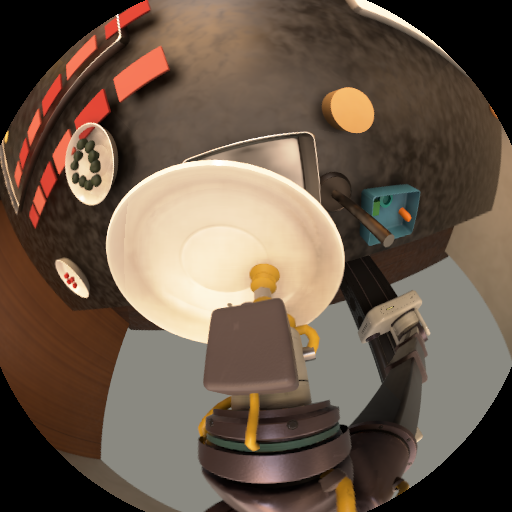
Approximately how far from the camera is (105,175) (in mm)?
242

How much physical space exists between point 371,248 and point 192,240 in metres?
0.488

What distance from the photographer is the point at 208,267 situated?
0.129 m

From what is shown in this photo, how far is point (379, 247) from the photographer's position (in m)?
0.412

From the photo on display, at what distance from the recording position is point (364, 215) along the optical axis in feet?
0.675

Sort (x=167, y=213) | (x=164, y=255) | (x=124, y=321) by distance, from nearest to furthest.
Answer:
(x=167, y=213) < (x=164, y=255) < (x=124, y=321)

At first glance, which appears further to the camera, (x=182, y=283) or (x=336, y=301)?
(x=336, y=301)

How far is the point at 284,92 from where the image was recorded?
191 millimetres

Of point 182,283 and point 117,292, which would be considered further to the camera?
point 117,292

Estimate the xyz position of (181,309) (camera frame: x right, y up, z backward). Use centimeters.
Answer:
(-7.2, -5.2, -14.5)

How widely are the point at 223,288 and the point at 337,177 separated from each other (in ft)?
0.995

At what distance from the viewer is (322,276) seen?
111 mm

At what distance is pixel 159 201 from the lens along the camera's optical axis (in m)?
0.080

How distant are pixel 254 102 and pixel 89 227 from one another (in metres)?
0.545

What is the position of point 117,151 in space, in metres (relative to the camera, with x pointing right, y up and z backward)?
(-0.278, 0.210, -0.208)

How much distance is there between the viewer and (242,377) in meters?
0.043

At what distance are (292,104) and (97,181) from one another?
1.316 feet

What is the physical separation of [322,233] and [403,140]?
426 millimetres

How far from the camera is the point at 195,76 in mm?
159

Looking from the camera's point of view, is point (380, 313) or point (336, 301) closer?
point (380, 313)

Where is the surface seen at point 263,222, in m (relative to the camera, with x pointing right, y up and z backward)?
(0.005, 0.021, -0.103)

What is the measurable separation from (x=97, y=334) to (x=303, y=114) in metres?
3.502

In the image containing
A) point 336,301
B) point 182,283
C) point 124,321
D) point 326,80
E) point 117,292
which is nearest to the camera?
point 182,283
